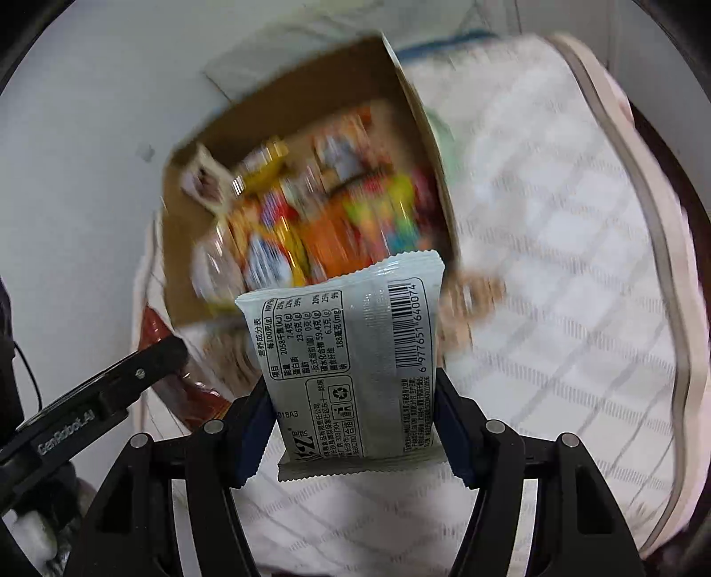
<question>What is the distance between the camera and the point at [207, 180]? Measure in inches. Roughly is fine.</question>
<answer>12 in.</answer>
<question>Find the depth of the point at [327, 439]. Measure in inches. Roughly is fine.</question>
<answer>4 in.</answer>
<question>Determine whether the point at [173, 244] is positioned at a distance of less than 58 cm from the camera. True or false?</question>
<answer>True.</answer>
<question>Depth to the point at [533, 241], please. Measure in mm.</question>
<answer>224 mm.</answer>
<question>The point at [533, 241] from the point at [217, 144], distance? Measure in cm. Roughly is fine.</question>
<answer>43 cm.</answer>
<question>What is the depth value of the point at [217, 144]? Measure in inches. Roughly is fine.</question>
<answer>12 in.</answer>
